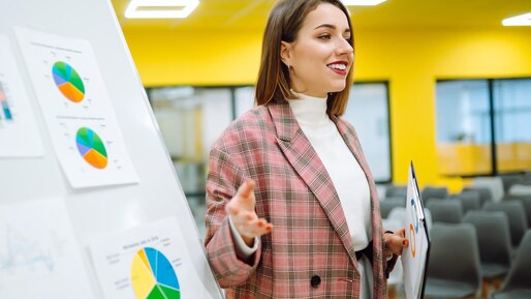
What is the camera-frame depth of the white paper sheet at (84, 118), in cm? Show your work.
Edge pixels: (49, 33), (104, 186)
Physical size across the line of sight: about 29.7 cm
Size in pixels = sqrt((104 - 49)^2 + (186 - 33)^2) = 163 px
Focal length: about 540 px
Distance = focal length * physical size / size in pixels = 540 * 29.7 / 163 = 98.4 cm
